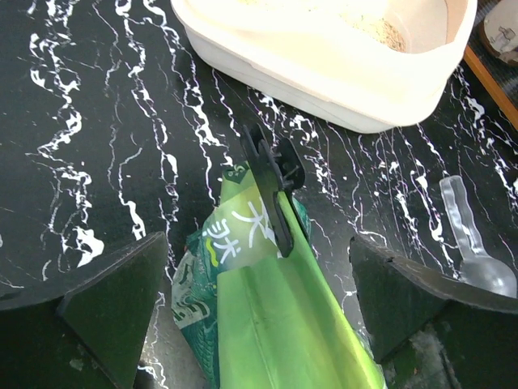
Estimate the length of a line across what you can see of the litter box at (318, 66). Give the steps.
Physical size ≈ 28.5 cm
Endpoints: (213, 66), (456, 66)
Size in the image = 456 - 213 = 243 px
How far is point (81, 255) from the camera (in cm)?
33.7
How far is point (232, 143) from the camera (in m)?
0.411
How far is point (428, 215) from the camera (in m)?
0.440
